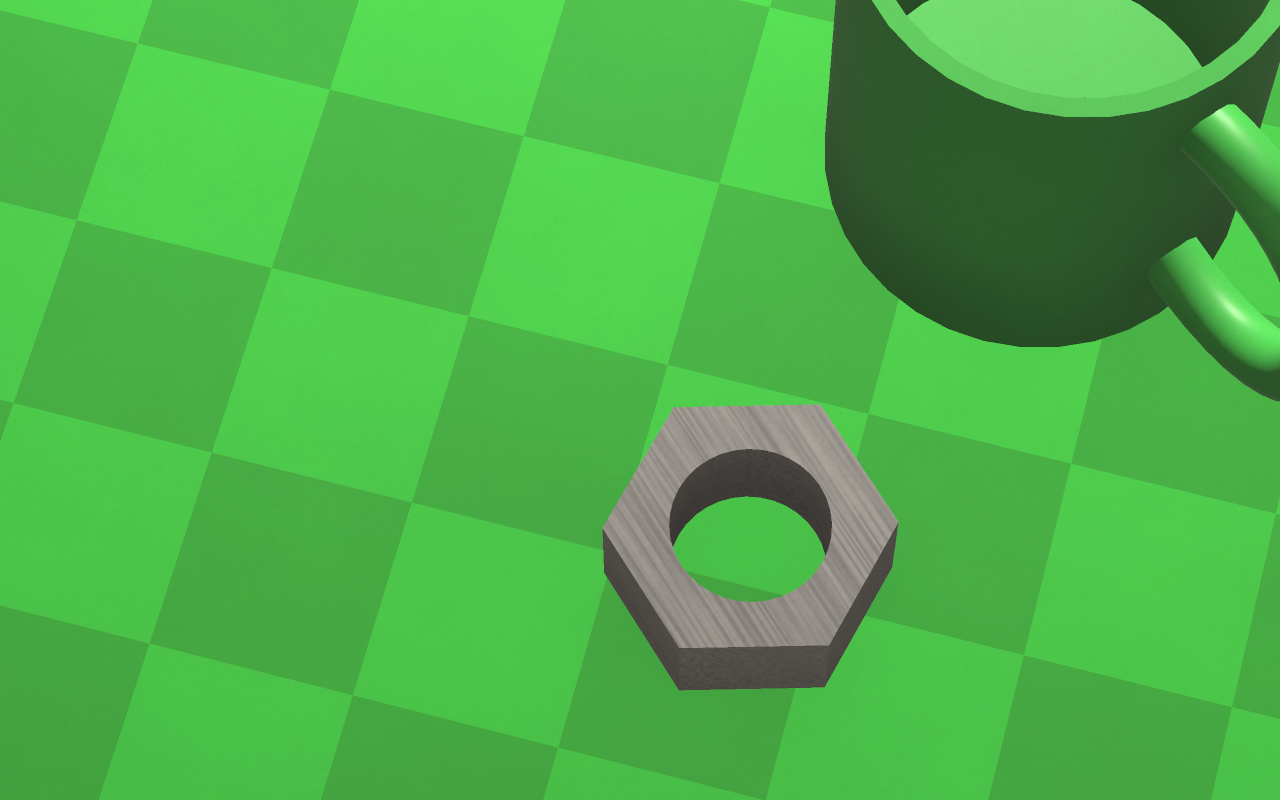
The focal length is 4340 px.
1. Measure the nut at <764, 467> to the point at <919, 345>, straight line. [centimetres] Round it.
Approximately 4 centimeters.
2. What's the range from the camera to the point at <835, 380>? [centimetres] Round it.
Approximately 68 centimeters.
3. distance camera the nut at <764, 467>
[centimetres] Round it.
Approximately 66 centimeters.
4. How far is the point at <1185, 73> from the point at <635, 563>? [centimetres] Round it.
Approximately 13 centimeters.
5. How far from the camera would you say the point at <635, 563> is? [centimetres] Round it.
Approximately 65 centimeters.
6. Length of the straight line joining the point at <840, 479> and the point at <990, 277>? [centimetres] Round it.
Approximately 4 centimeters.
